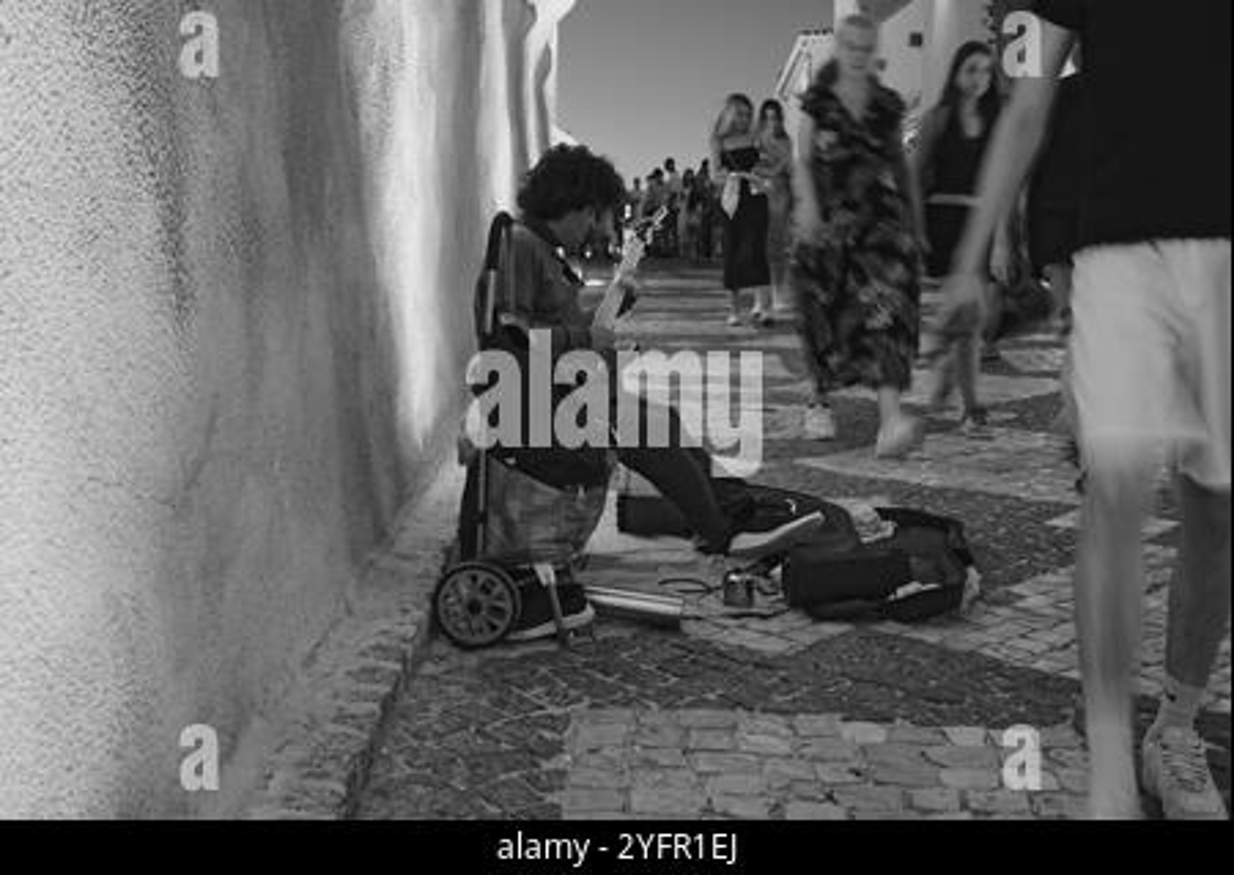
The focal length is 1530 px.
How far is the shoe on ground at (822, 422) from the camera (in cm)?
707.0
